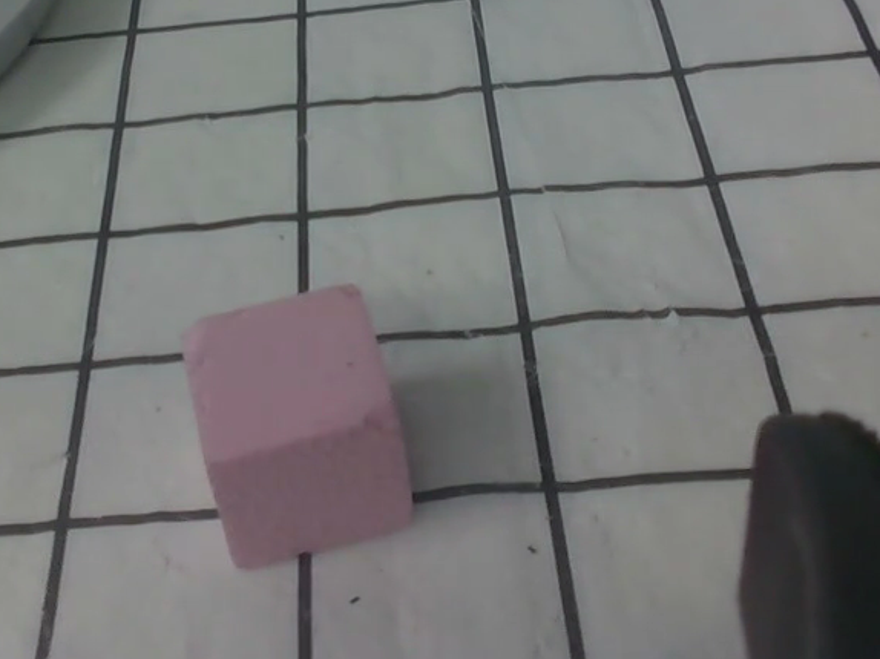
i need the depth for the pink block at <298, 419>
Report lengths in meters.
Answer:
The pink block at <298, 419> has a depth from the camera of 0.24 meters.
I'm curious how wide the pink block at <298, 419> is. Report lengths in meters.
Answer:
To grasp the pink block at <298, 419>, the gripper must open about 0.03 meters.
